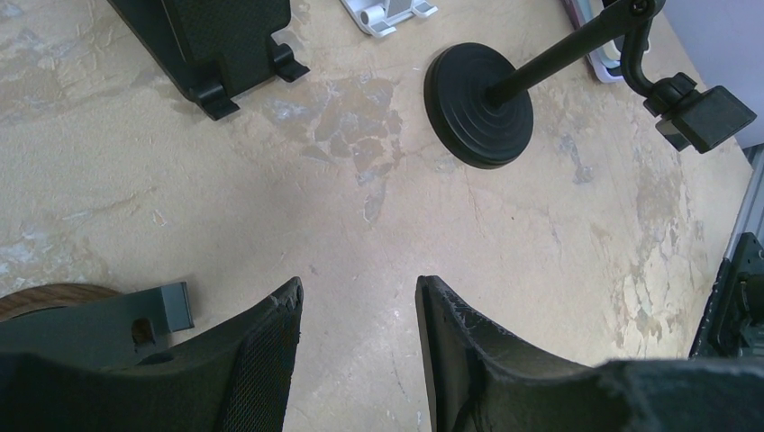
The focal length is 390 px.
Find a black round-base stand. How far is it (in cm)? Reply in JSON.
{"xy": [484, 130], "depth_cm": 32.1}
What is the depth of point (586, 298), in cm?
37.0
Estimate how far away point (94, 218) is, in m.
0.20
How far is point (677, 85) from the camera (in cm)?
22.2
